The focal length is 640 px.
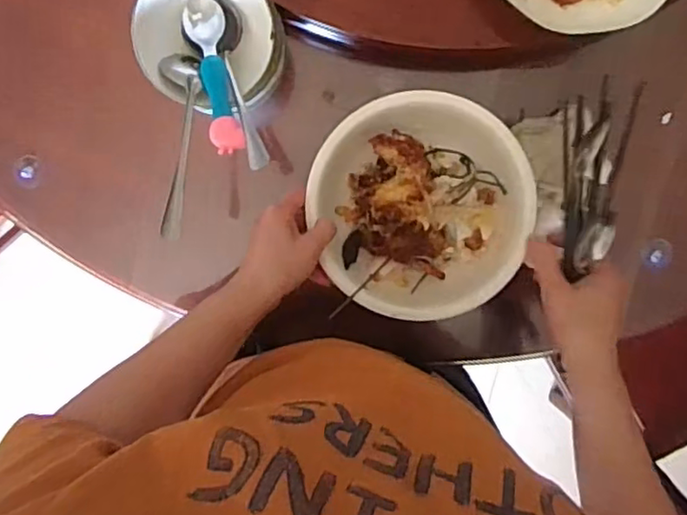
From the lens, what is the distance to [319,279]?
58.6cm

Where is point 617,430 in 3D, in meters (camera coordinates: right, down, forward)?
(0.210, 0.133, 0.502)

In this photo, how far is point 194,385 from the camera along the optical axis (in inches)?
19.71

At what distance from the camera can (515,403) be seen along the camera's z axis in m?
1.439

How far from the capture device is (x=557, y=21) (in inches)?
22.56

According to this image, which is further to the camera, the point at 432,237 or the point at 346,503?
the point at 432,237

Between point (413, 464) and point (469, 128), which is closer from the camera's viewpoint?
point (413, 464)

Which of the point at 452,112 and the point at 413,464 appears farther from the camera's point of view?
the point at 452,112

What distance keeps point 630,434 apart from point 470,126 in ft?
0.946

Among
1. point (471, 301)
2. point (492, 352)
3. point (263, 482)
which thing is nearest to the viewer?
point (263, 482)

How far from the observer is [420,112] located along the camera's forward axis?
23.39 inches

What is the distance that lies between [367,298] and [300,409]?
0.212m

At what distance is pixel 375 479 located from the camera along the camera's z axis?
0.346 m

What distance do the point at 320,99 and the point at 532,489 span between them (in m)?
0.510

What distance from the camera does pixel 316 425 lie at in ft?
1.184

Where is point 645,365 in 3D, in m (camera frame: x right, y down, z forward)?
(0.492, 0.176, 1.069)

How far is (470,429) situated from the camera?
0.425 m

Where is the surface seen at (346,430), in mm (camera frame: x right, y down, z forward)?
(1, 100, 371)

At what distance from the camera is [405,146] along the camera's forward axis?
1.894 feet

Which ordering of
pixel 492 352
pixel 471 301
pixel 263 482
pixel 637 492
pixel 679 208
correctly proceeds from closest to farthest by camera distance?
pixel 263 482
pixel 637 492
pixel 471 301
pixel 679 208
pixel 492 352

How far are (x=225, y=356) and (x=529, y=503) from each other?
26.2 centimetres

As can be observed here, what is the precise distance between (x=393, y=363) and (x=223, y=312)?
14.2 cm
